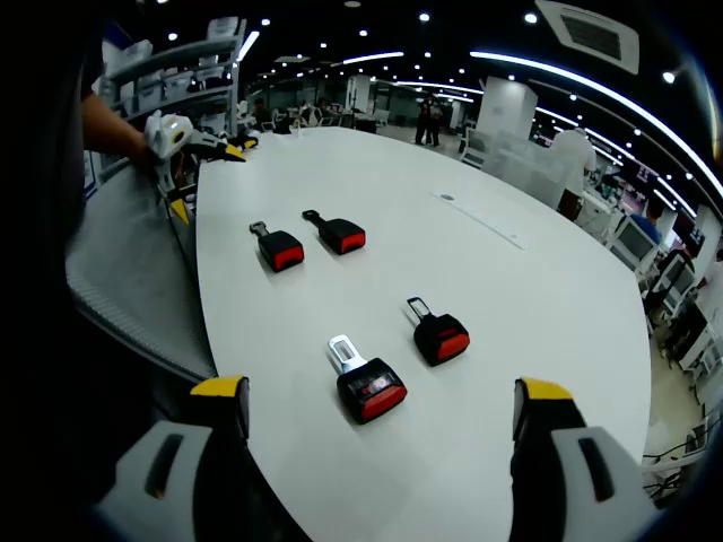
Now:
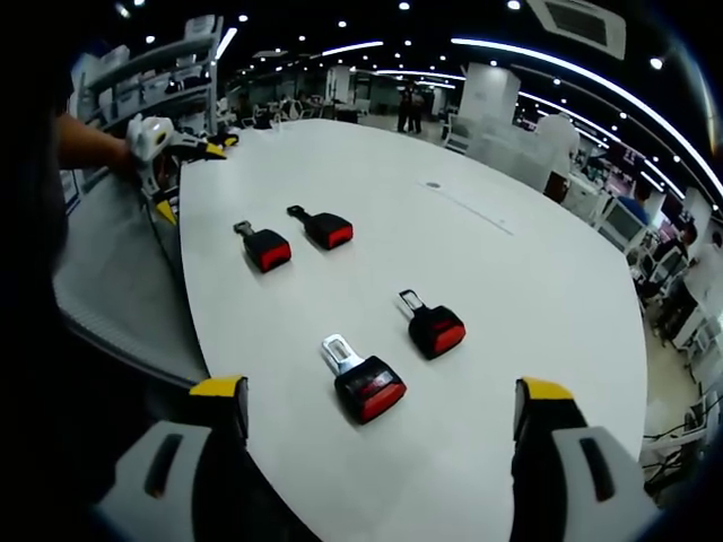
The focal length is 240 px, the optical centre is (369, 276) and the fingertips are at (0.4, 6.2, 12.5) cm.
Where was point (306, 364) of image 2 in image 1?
[310, 363]
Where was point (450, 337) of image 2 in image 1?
[454, 344]
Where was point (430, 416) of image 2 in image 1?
[431, 420]
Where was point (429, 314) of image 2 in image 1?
[435, 321]
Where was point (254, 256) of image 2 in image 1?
[268, 256]
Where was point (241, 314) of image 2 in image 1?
[249, 313]
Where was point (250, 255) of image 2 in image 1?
[263, 255]
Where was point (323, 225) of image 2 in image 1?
[337, 230]
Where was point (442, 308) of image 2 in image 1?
[448, 316]
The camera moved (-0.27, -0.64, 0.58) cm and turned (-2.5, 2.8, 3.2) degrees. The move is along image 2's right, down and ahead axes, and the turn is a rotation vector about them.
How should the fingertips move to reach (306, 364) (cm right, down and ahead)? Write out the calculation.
Match in image 1: (310, 363)
Lens distortion: small
Corrected for the turn = (310, 363) rotated by (2.5, -2.8, -3.2) degrees = (303, 356)
Shift in y = 356 - 364 = -8 px, too small to triangulate
Depth: about 21.6 cm
Right of the camera: about -6.0 cm
Down from the camera: about 8.5 cm
Offset = (right, down, depth) - fingertips = (-6.0, 8.5, 21.6) - (0.4, 6.2, 12.5) = (-6.4, 2.3, 9.1) cm
Would closing now pinch that exact spot? no
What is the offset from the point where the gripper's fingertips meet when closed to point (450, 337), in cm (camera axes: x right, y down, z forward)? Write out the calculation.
Match in image 1: (454, 344)
Lens distortion: too large to triangulate
Depth: about 22.5 cm
Right of the camera: about 8.1 cm
Down from the camera: about 6.0 cm
Offset = (right, down, depth) - fingertips = (8.1, 6.0, 22.5) - (0.4, 6.2, 12.5) = (7.7, -0.2, 10.0) cm
Would closing now pinch that exact spot? no
